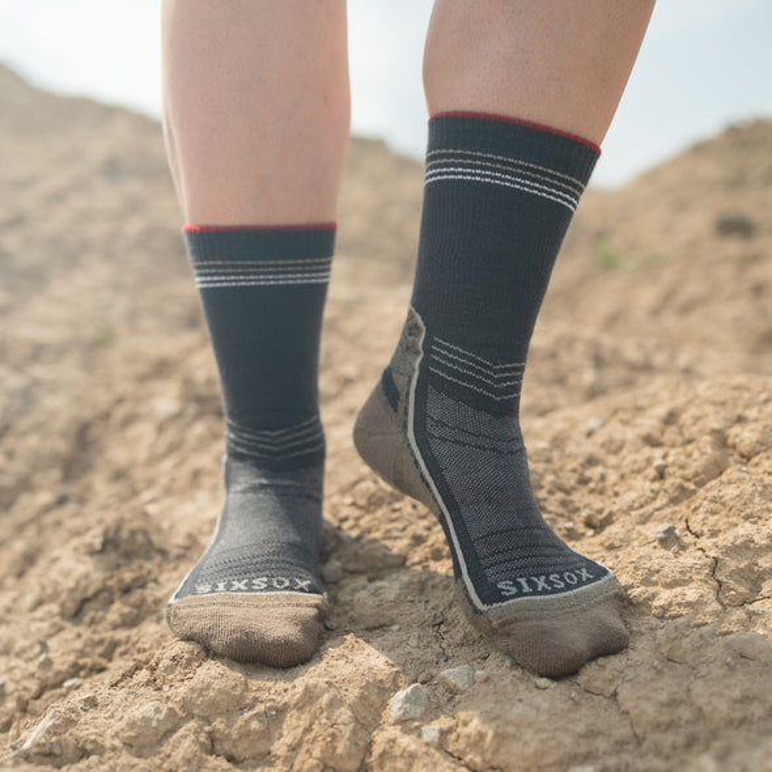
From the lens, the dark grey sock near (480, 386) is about 706 mm away.
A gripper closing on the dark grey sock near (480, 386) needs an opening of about 91 mm.
